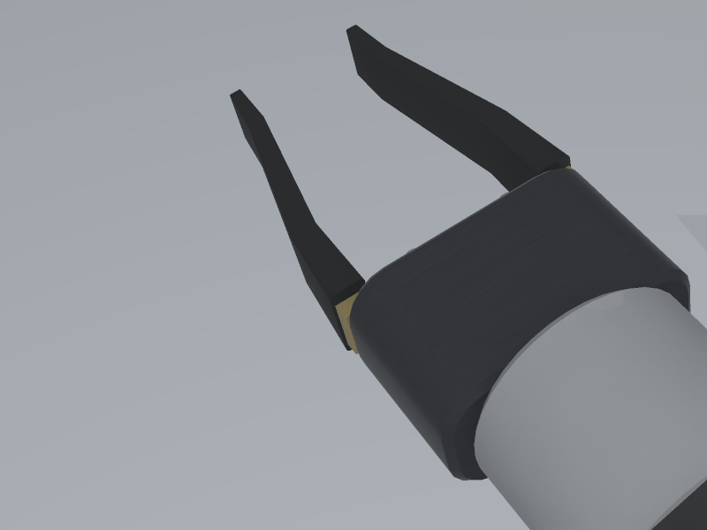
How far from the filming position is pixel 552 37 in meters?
0.829

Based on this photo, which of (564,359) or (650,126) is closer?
(564,359)

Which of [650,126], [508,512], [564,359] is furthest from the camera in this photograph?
[650,126]

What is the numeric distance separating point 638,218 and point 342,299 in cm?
35.8

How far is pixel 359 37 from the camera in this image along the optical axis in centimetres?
50.6

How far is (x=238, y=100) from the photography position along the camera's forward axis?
0.498m

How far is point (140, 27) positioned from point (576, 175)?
0.449 metres

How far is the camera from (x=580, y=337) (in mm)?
379

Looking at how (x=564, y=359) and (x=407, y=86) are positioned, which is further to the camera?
(x=407, y=86)

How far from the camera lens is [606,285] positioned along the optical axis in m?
0.404

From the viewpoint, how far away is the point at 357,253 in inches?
29.25

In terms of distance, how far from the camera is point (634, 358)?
1.219 feet

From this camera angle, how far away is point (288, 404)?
69.4 cm

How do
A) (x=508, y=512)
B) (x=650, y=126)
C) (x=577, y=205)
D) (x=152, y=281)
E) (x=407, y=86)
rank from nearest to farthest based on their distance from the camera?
(x=577, y=205) < (x=407, y=86) < (x=508, y=512) < (x=152, y=281) < (x=650, y=126)

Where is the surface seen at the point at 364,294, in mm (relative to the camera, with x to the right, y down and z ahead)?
(3, 9, 422)

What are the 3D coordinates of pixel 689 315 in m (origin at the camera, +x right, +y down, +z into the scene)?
(0.092, 0.014, 0.395)

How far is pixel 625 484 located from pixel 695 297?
391 mm

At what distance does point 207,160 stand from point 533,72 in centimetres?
19.1

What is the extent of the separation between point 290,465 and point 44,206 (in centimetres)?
20.0

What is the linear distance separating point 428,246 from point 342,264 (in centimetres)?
3.0

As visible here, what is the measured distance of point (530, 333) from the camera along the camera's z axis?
398mm

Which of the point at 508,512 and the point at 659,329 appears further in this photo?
the point at 508,512

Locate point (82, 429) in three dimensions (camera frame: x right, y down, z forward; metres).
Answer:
(-0.128, 0.078, 0.685)
